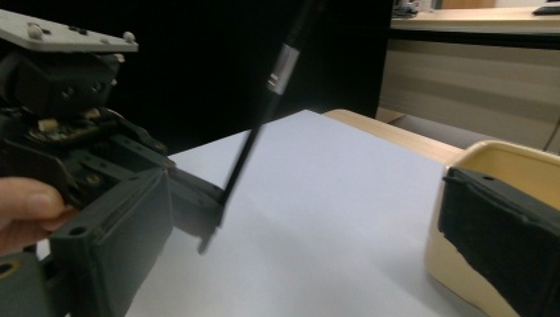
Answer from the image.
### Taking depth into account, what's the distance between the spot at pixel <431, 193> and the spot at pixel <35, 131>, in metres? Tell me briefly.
That's roughly 0.38 meters.

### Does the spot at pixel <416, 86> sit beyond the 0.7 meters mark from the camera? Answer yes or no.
yes

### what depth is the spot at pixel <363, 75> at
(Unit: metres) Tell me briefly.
The camera is 1.29 meters from the spot at pixel <363, 75>.

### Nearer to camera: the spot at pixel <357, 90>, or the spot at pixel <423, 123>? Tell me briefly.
the spot at pixel <357, 90>

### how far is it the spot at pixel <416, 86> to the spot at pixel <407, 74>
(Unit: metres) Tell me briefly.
My estimate is 0.08 meters.

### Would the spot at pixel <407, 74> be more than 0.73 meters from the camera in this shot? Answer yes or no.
yes

